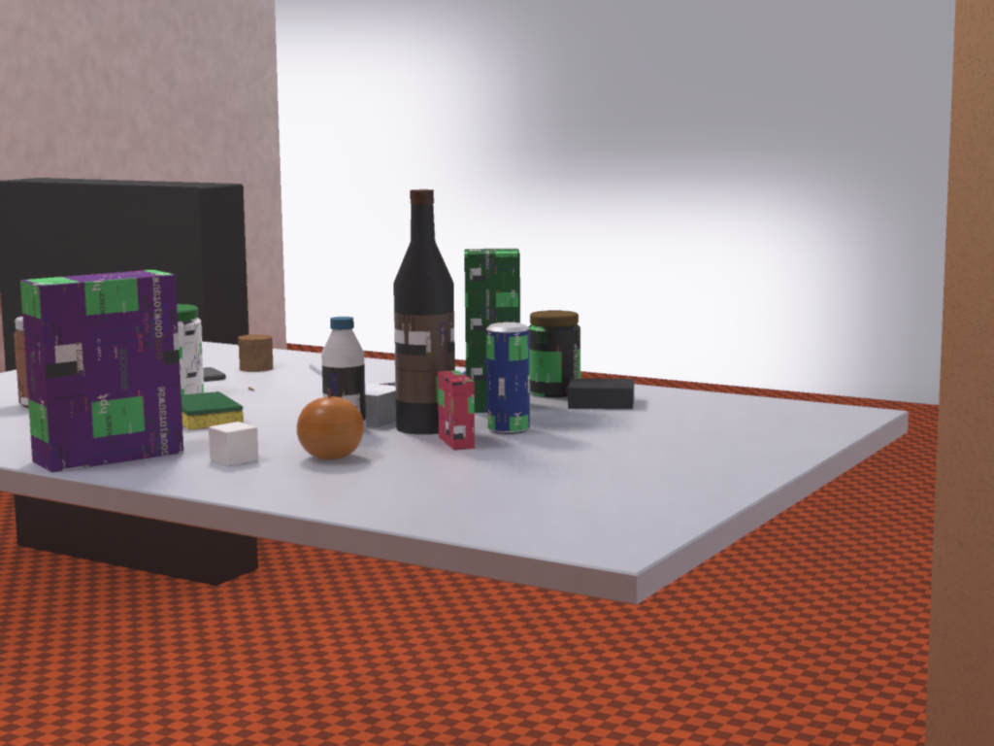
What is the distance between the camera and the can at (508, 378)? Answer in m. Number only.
1.93

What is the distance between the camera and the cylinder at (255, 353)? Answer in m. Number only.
2.39

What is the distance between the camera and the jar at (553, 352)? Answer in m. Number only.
2.15

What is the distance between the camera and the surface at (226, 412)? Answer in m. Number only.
2.00

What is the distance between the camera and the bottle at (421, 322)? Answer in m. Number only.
1.92

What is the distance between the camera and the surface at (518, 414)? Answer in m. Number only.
1.94

